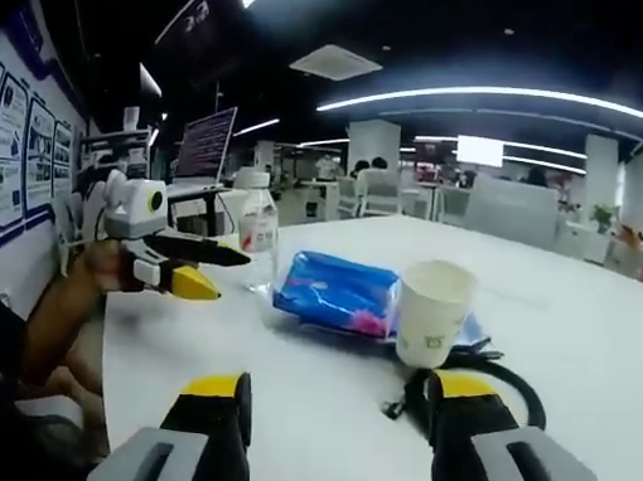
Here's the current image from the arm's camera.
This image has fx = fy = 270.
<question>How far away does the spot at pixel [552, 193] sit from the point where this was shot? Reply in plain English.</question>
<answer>The depth is 2.7 ft.</answer>
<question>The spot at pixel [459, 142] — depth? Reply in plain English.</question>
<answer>Estimated at 9.1 ft.</answer>
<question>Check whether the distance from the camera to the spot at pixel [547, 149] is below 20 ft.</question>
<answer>yes</answer>
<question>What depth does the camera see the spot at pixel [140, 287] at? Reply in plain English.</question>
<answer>Looks like 0.9 ft.</answer>
